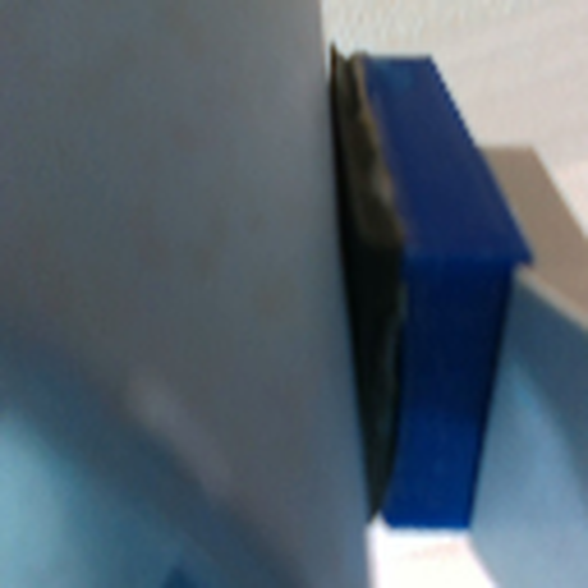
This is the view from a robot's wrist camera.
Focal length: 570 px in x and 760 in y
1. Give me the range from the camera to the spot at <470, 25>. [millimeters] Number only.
132
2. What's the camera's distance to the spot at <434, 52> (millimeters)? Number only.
135
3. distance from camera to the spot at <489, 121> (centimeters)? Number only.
14.5
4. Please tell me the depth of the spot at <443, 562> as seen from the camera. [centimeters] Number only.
26.0
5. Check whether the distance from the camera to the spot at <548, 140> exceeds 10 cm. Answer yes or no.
Yes.
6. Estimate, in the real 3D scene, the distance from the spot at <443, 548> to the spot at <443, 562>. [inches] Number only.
0.4
